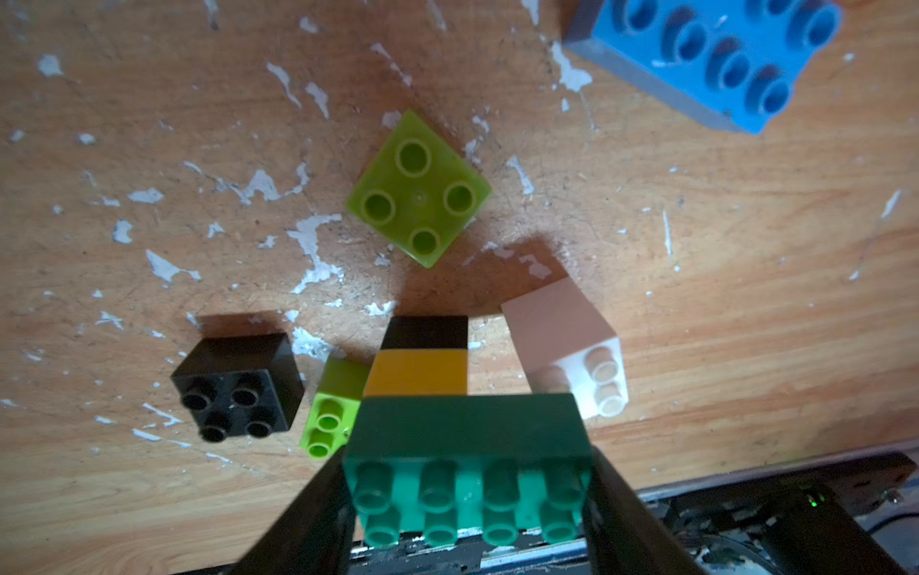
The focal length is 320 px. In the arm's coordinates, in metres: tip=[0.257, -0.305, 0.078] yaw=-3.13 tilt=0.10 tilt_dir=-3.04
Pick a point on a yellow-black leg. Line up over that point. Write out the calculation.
Yellow-black leg: at (420, 368)
Spot straight below the gripper: (465, 460)
Offset right in the picture ≈ -0.014 m
Offset up in the picture ≈ 0.006 m
Picture right, in the arm's axes = (cos(yaw), sin(yaw)) = (cos(-3.13), sin(-3.13)) = (-1.000, -0.012)
Picture up, in the arm's axes = (-sin(yaw), cos(yaw)) = (0.012, -1.000)
Move = offset right · picture right + offset up · picture up = -0.014 · (-1.000, -0.012) + 0.006 · (0.012, -1.000) = (0.014, -0.006) m
New position = tip + move = (0.257, -0.305) + (0.014, -0.006) = (0.271, -0.311) m
Length of the move = √(0.014² + (-0.006)²) = 0.015 m
Lined up to begin with (within 0.02 m)? 0.015 < 0.02, so yes
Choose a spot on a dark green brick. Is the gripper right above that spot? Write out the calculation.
Dark green brick: at (466, 430)
Spot straight below the gripper: (465, 460)
Offset right in the picture ≈ 0.000 m
Offset up in the picture ≈ 0.016 m
Picture right, in the arm's axes = (cos(yaw), sin(yaw)) = (cos(-3.13), sin(-3.13)) = (-1.000, -0.012)
Picture up, in the arm's axes = (-sin(yaw), cos(yaw)) = (0.012, -1.000)
Move = offset right · picture right + offset up · picture up = 0.000 · (-1.000, -0.012) + 0.016 · (0.012, -1.000) = (0.000, -0.016) m
New position = tip + move = (0.257, -0.305) + (0.000, -0.016) = (0.257, -0.321) m
Length of the move = √(0.000² + (-0.016)²) = 0.016 m
Lined up (within 0.02 m)? 0.016 < 0.02, so yes
